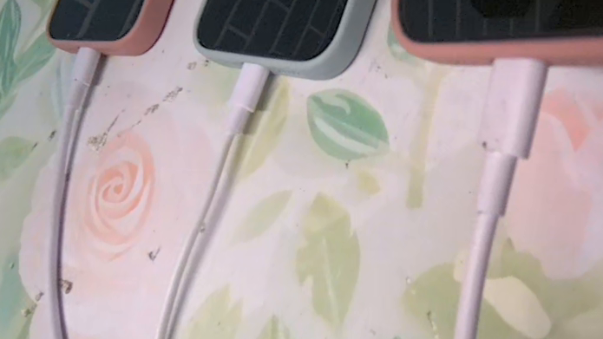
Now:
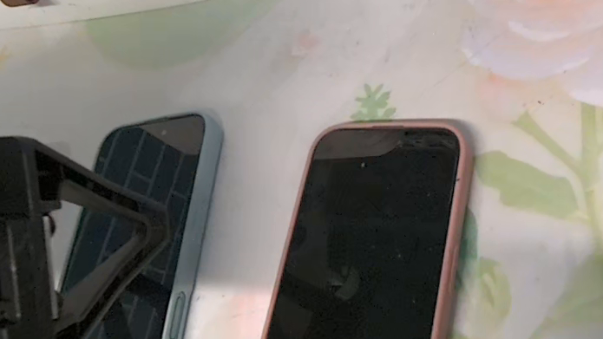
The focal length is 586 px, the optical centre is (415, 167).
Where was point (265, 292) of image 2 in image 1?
out of view
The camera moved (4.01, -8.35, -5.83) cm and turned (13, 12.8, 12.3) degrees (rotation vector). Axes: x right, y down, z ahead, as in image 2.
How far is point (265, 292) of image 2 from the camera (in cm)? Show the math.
Match in image 1: out of view, so can't triangulate
Estimated depth ≈ 25.3 cm
